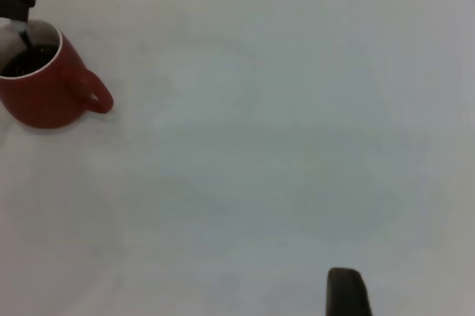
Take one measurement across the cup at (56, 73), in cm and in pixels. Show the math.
Actual size ≈ 10.5 cm
Edge pixels: (56, 28), (56, 127)
Size in pixels = 127 − 28 = 99 px
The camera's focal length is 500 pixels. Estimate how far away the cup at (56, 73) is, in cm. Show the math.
Distance = focal length × actual size / size in pixels = 500 × 10.5 / 99 = 53.0 cm
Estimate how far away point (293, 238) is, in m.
0.498
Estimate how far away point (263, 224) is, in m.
0.505
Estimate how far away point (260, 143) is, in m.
0.551
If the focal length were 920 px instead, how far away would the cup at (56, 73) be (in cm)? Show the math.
Distance = focal length × actual size / size in pixels = 920 × 10.5 / 99 = 97.6 cm
